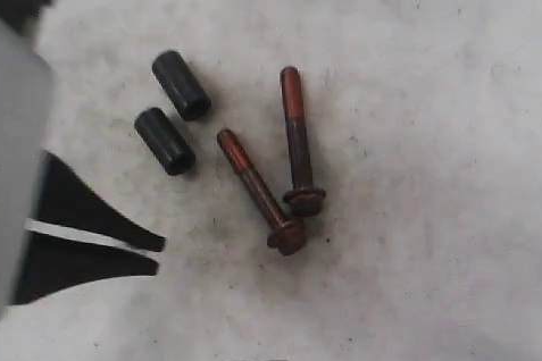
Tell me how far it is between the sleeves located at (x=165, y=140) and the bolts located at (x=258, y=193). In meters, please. around 0.058 m
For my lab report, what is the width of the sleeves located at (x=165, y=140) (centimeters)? around 1.7 cm
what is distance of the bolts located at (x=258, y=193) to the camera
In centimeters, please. around 27.3 cm
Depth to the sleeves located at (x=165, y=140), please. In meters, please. around 0.288 m
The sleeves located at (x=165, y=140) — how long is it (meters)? around 0.038 m
